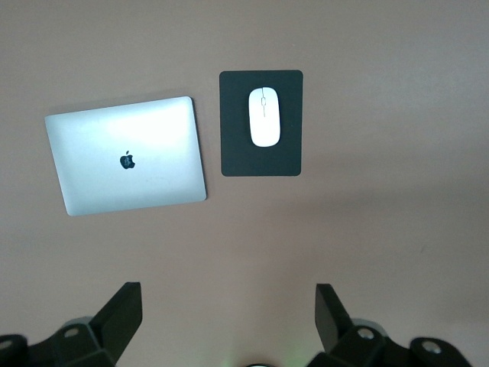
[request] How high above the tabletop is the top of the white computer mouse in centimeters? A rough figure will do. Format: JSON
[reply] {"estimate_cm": 2}
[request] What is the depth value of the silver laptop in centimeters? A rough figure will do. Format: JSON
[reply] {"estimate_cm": 60}
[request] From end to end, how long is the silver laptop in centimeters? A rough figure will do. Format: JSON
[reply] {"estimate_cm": 30}
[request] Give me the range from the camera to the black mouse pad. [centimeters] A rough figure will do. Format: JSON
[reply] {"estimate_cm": 61}
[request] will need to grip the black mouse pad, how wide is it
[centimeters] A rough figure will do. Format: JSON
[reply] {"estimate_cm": 16}
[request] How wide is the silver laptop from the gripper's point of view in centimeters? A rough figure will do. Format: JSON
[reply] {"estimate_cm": 21}
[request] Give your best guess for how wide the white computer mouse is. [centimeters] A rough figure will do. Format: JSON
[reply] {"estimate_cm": 6}
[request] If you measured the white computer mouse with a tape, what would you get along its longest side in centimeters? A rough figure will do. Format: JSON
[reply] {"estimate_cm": 11}
